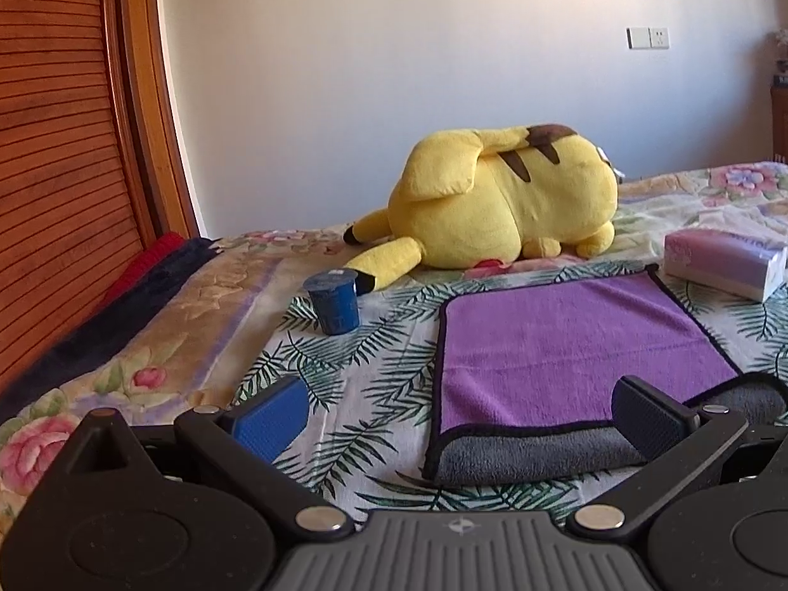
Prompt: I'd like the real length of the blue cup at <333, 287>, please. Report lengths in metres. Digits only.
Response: 0.076

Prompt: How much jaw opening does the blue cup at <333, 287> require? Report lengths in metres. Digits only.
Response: 0.053

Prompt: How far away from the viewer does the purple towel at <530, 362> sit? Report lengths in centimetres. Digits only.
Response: 43.3

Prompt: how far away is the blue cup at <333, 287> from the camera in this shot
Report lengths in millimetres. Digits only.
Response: 519

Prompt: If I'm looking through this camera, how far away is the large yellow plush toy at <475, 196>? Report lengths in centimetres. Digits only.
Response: 69.8

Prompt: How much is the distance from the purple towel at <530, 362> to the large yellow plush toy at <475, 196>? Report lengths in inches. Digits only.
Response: 13.1

